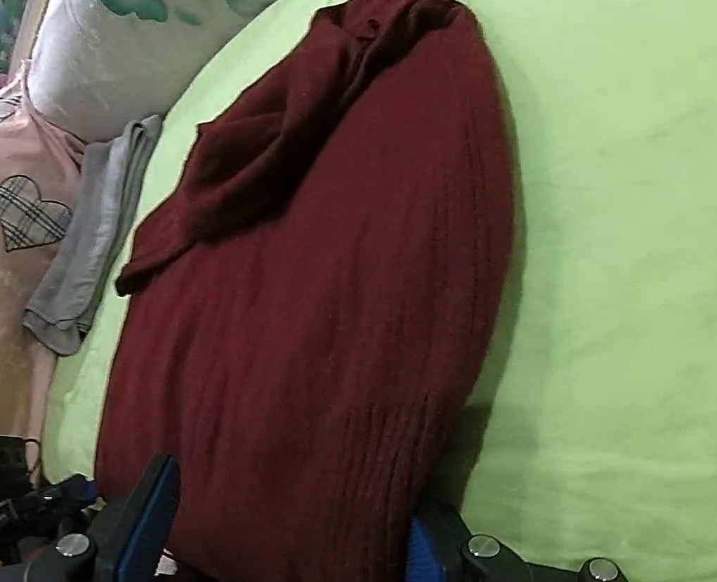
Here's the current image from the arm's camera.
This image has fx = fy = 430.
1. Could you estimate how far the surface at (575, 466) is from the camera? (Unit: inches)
~3.8 in
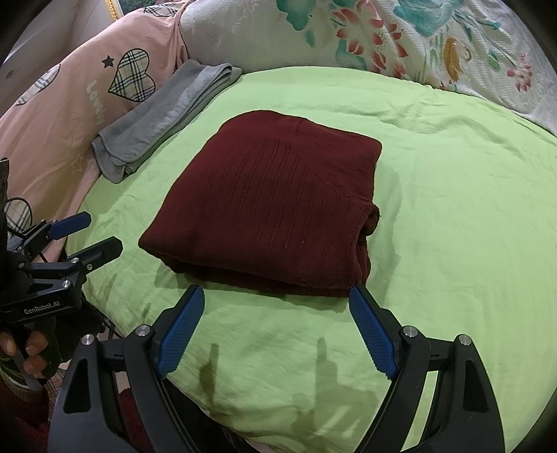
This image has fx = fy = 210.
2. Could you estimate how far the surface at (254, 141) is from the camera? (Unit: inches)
~9.6 in
